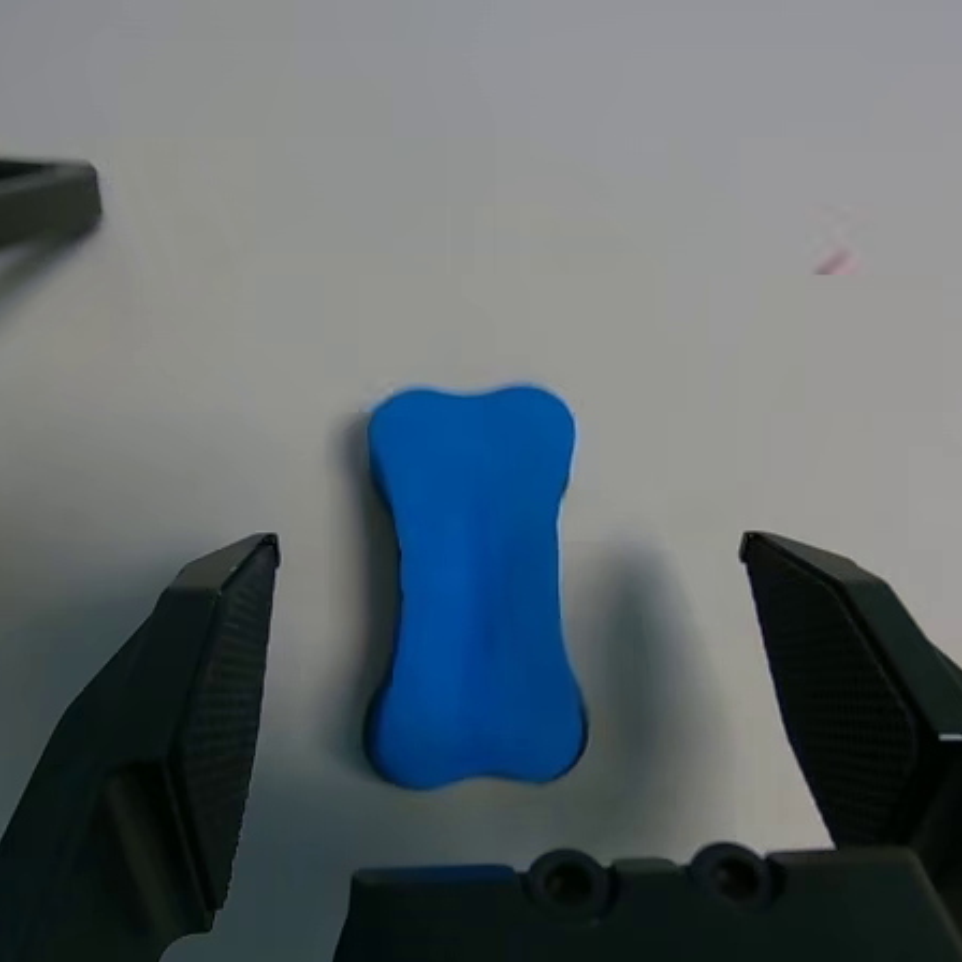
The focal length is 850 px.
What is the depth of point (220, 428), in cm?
17.0
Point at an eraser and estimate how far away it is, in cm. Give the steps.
Location: (477, 587)
Edge pixels: (464, 393), (478, 777)
Apparent size = √((478 − 464)² + (777 − 393)²) = 384 px
True size ≈ 7.2 cm
Depth = focal length × true size / apparent size = 850 × 7.2 / 384 = 15.9 cm
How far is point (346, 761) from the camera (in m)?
0.158
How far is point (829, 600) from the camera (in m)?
0.107
